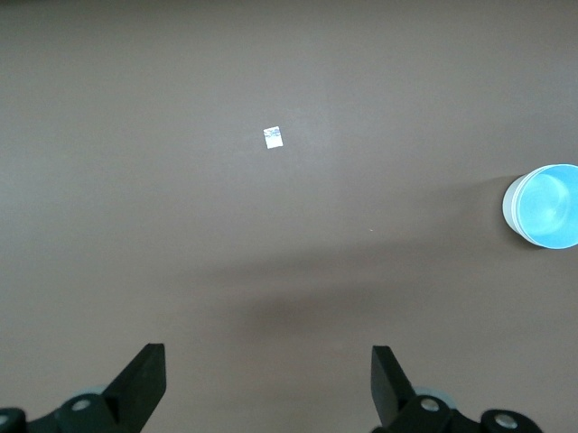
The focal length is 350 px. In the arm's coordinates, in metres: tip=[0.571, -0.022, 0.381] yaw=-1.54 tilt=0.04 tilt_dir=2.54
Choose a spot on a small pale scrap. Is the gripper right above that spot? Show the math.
Small pale scrap: pixel (274, 140)
Where the gripper would land: (291, 230)
Error right in the picture ≈ -0.025 m
Error up in the picture ≈ 0.139 m
Picture right, in the arm's axes = (cos(yaw), sin(yaw)) = (cos(-1.54), sin(-1.54)) = (0.031, -1.000)
Picture up, in the arm's axes = (-sin(yaw), cos(yaw)) = (1.000, 0.031)
Move = error right · picture right + error up · picture up = -0.025 · (0.031, -1.000) + 0.139 · (1.000, 0.031) = (0.138, 0.029) m
Target = tip + move = (0.571, -0.022) + (0.138, 0.029) = (0.709, 0.007) m
Distance to move = √(0.138² + 0.029²) = 0.141 m
Lined up (within 0.02 m)? 0.141 ≥ 0.02, so no
